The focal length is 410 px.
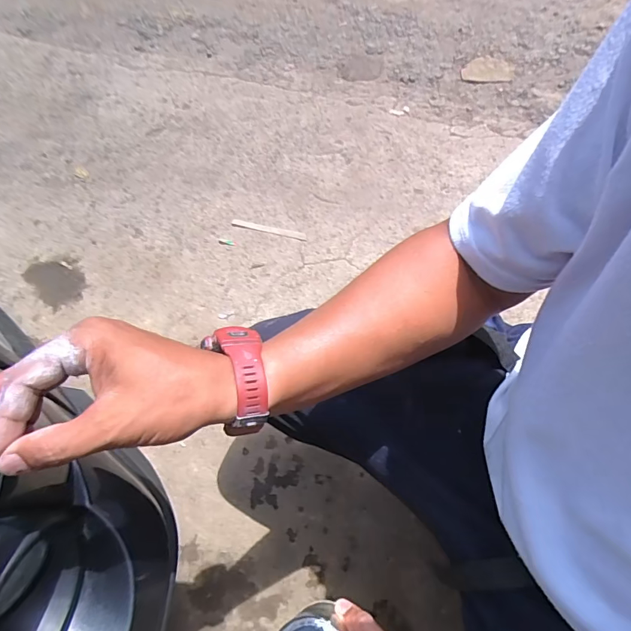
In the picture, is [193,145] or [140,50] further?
[140,50]

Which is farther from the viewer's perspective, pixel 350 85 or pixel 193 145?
pixel 350 85

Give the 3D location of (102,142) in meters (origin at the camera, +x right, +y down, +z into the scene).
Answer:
(-0.633, -0.514, 1.211)

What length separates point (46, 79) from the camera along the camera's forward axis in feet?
4.52

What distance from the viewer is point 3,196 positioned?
1117mm

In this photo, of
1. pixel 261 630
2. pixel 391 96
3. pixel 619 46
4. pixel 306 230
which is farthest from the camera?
pixel 391 96

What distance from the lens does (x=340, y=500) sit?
734 millimetres

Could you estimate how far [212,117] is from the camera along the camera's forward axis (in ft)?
4.05

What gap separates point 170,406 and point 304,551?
582 mm

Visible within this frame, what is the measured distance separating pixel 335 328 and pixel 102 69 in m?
1.59

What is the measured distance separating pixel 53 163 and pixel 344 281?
932mm

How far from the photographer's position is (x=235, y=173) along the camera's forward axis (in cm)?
112.2

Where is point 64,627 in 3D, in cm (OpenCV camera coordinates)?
(-19.9, 24.8, 32.3)

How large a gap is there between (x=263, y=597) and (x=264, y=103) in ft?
4.18

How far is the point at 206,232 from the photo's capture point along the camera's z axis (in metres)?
1.03

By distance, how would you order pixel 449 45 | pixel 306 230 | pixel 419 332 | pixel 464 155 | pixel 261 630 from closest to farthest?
pixel 419 332
pixel 261 630
pixel 306 230
pixel 464 155
pixel 449 45

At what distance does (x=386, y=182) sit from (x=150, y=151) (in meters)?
0.69

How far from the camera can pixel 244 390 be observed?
26.8 cm

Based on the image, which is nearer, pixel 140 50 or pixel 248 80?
pixel 248 80

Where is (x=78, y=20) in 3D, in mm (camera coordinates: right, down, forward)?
(-929, -1156, 1592)

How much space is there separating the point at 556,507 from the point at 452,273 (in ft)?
0.64

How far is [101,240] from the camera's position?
103.6 centimetres

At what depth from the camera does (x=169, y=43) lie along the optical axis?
58.85 inches
